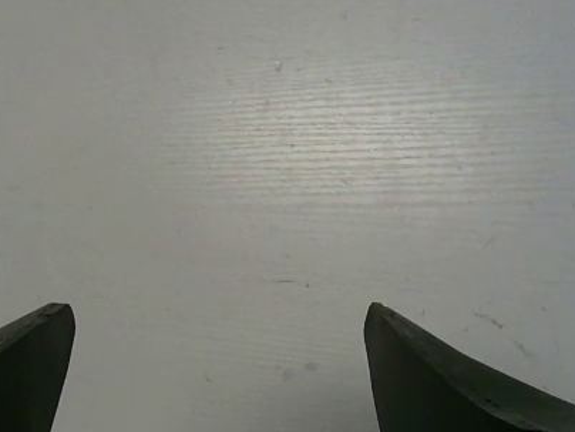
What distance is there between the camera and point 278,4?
0.345 meters

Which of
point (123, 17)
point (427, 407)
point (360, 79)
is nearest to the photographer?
point (427, 407)

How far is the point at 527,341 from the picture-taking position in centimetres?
30.3

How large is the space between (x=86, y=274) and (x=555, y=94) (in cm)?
29.7

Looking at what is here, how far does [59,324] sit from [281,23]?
10.18 inches

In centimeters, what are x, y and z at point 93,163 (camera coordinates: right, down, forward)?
(-12.9, -3.5, 36.3)

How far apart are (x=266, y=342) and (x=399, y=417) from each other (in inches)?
8.55

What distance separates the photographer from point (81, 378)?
35.4cm

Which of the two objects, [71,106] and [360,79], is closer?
[360,79]

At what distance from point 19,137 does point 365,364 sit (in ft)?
0.902

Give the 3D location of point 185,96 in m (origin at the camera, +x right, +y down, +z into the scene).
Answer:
(-0.065, -0.075, 0.353)

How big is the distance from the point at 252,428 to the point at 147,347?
0.275 feet

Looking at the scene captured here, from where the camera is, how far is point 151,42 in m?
0.360

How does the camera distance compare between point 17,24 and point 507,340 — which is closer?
point 507,340

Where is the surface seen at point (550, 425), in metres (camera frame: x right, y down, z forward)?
(0.035, 0.028, 0.074)

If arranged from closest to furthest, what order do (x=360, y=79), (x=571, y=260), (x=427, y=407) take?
(x=427, y=407)
(x=571, y=260)
(x=360, y=79)

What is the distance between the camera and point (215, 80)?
0.350 m

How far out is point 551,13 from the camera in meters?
0.314

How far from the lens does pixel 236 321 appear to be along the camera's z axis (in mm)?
336

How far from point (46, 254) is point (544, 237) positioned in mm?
306

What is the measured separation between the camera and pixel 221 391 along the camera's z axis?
0.335 meters

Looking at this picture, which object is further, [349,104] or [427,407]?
[349,104]

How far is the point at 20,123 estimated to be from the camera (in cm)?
37.6
